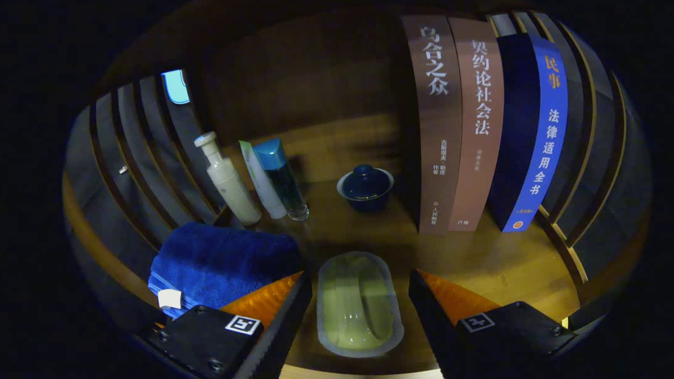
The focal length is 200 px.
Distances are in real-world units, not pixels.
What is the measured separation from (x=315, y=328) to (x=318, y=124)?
32.3 cm

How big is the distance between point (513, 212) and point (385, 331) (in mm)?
194

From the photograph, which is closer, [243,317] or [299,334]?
[243,317]

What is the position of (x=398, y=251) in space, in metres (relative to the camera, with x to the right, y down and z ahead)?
(0.069, 0.081, 0.214)

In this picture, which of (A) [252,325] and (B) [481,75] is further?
(B) [481,75]

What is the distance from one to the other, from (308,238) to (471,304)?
22.1cm

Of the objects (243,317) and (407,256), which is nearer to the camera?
(243,317)

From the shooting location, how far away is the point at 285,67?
0.261 metres

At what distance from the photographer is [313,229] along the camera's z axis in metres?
0.278

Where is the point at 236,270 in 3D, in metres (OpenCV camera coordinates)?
(-0.101, 0.088, 0.166)

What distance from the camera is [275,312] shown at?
0.285ft

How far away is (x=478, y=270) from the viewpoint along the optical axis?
0.521ft

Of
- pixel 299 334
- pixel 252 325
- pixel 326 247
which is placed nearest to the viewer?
pixel 252 325

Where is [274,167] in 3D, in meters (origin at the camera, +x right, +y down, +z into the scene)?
(-0.078, -0.031, 0.242)

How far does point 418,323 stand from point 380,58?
0.376 m

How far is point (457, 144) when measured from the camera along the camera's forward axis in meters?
0.146

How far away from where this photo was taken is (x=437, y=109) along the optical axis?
0.134m

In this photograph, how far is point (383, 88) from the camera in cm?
26.7

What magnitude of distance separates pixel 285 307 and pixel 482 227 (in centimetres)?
24.0

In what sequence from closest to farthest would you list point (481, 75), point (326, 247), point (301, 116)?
point (481, 75)
point (326, 247)
point (301, 116)

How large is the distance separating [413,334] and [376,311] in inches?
2.08

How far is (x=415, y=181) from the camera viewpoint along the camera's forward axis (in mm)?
319

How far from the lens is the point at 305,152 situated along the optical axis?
358 mm
